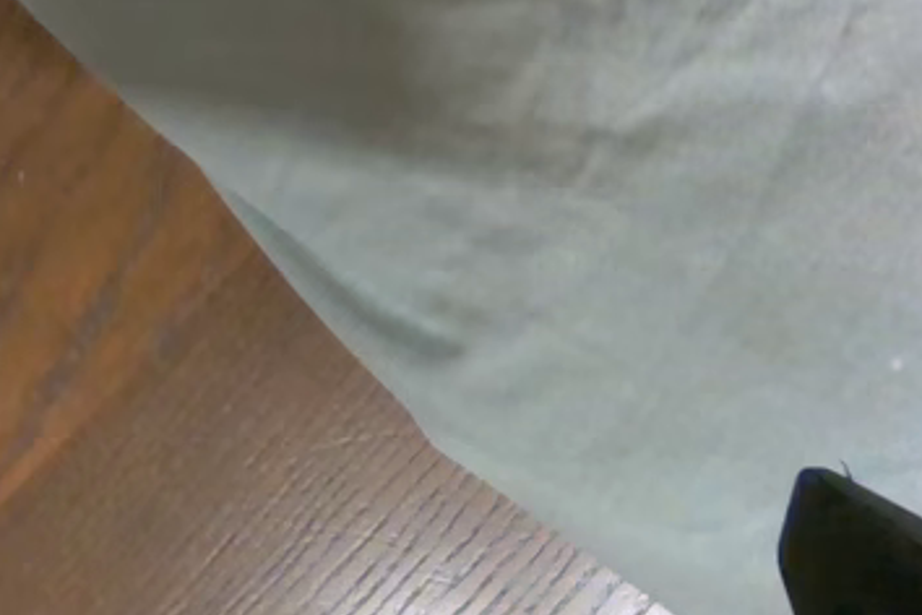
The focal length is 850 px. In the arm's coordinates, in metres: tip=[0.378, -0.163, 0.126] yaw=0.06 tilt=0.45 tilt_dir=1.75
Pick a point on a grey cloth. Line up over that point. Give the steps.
Grey cloth: pixel (665, 71)
Spot straight below the gripper: (386, 392)
Gap right in the image ≈ 0.062 m
Gap up in the image ≈ 0.073 m
Image right, in the arm's axes = (cos(yaw), sin(yaw)) = (cos(0.06), sin(0.06)) = (0.998, 0.060)
Image up, in the arm's axes = (-sin(yaw), cos(yaw)) = (-0.060, 0.998)
Move = gap right * image right + gap up * image up = 0.062 * (0.998, 0.060) + 0.073 * (-0.060, 0.998) = (0.057, 0.077) m
Goal = tip + move = (0.378, -0.163) + (0.057, 0.077) = (0.435, -0.086) m
Length of the move = sqrt(0.057^2 + 0.077^2) = 0.096 m
Lined up before moving (within 0.02 m)? 0.096 >= 0.02, so no
